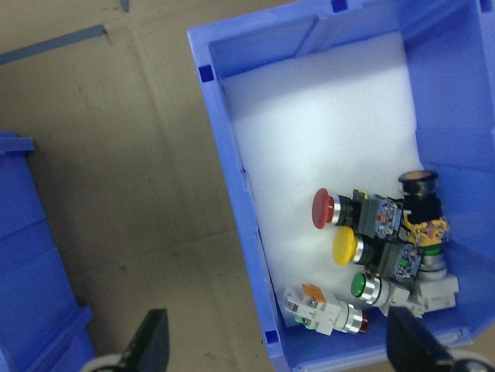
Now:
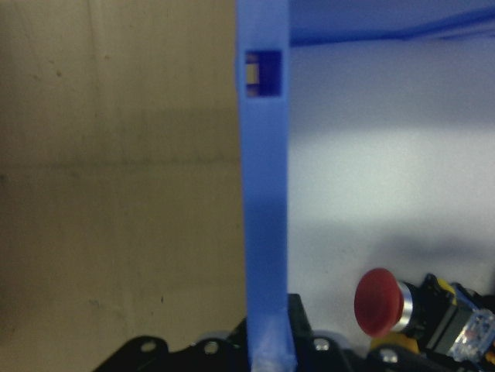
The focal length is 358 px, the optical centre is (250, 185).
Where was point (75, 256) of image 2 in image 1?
[186, 318]
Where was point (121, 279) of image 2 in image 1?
[225, 330]
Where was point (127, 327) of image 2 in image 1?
[239, 371]
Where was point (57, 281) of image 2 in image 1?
[176, 342]
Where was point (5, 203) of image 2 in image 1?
[127, 288]
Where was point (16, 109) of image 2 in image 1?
[124, 215]
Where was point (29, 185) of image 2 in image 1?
[142, 270]
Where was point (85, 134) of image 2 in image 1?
[176, 220]
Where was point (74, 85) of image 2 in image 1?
[162, 186]
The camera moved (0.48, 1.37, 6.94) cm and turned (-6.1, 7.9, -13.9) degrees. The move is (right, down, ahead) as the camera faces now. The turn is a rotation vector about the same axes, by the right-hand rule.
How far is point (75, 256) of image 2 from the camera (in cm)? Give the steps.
Same point in image 1: (186, 318)
Lens distortion: small
Corrected for the turn = (186, 318) rotated by (6.1, -7.9, 13.9) degrees = (110, 256)
Shift in x = 110 - 75 = 35 px
Pixels from centre = 110 - 250 = -140 px
Depth = (focal length * move right - pixels from centre * move ahead) / shift = (358 * 0.48 - (-140) * 6.94) / 35 = (171.84 - (-971.6)) / 35 = 1143.44 / 35 = 32.7 cm
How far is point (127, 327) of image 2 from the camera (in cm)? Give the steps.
Same point in image 1: (239, 371)
Lens distortion: small
Corrected for the turn = (239, 371) rotated by (6.1, -7.9, 13.9) degrees = (152, 315)
Shift in x = 152 - 127 = 25 px
Pixels from centre = 152 - 250 = -98 px
Depth = (focal length * move right - pixels from centre * move ahead) / shift = (358 * 0.48 - (-98) * 6.94) / 25 = (171.84 - (-680.12)) / 25 = 851.96 / 25 = 34.1 cm
